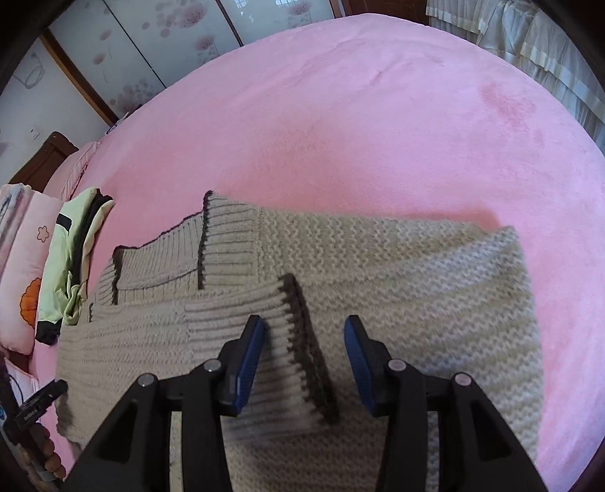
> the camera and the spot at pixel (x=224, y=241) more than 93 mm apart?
yes
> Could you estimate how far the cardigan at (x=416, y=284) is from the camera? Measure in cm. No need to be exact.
11 cm
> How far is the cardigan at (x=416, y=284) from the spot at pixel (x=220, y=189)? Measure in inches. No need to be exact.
8 in
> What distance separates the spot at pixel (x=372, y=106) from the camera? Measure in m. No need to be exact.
0.20 m
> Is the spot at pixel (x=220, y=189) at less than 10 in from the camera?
yes
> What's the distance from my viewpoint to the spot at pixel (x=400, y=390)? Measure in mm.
61 mm
